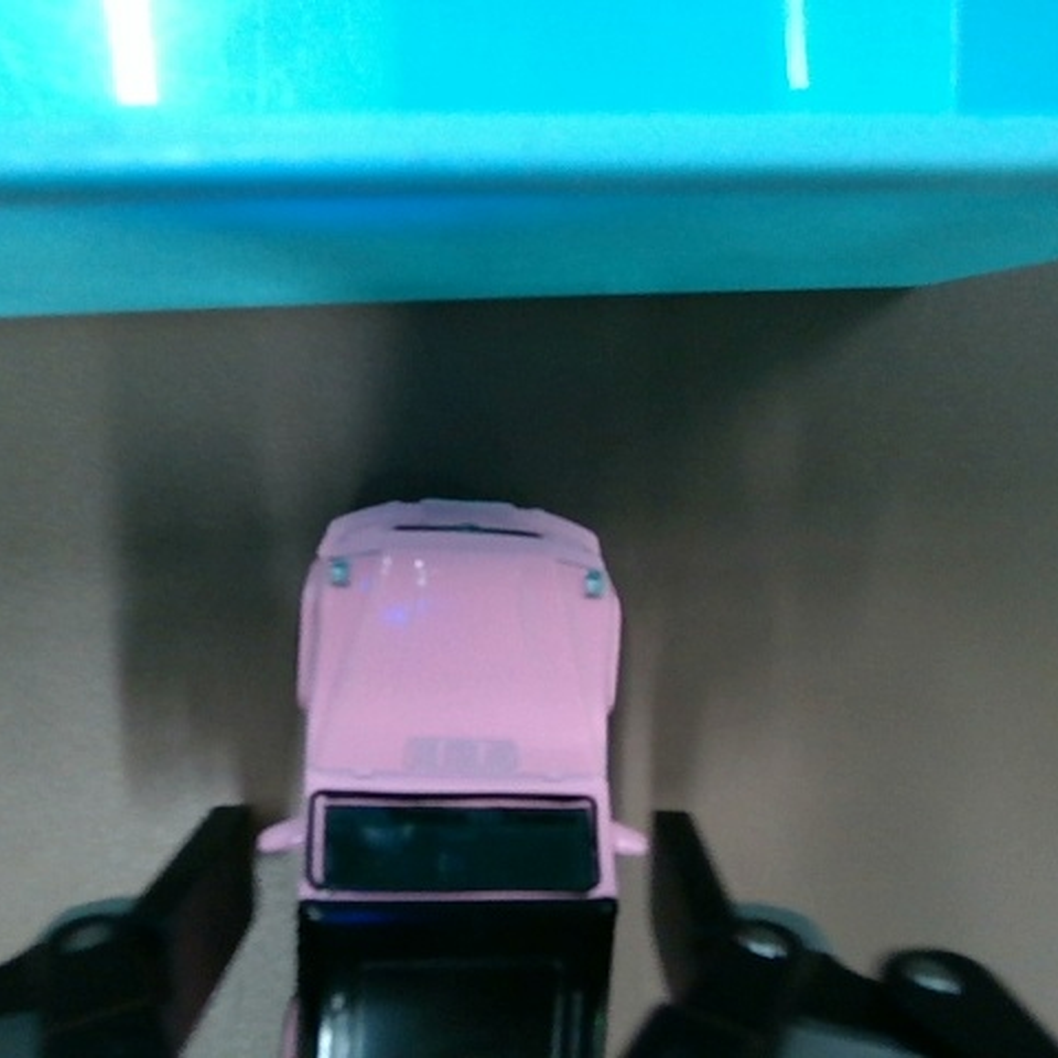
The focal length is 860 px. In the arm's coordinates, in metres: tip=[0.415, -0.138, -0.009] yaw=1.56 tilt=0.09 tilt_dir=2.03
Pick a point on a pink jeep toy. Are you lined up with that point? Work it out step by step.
Pink jeep toy: pixel (457, 836)
Where the gripper would land: (458, 842)
Error right in the picture ≈ 0.000 m
Error up in the picture ≈ 0.020 m
Picture right, in the arm's axes = (cos(yaw), sin(yaw)) = (cos(1.56), sin(1.56)) = (0.011, 1.000)
Picture up, in the arm's axes = (-sin(yaw), cos(yaw)) = (-1.000, 0.011)
Move = error right * picture right + error up * picture up = 0.000 * (0.011, 1.000) + 0.020 * (-1.000, 0.011) = (-0.020, 0.000) m
Target = tip + move = (0.415, -0.138) + (-0.020, 0.000) = (0.395, -0.138) m
Length of the move = sqrt((-0.020)^2 + 0.000^2) = 0.02000 m
Lined up (within 0.02 m)? 0.02000 >= 0.02, so no
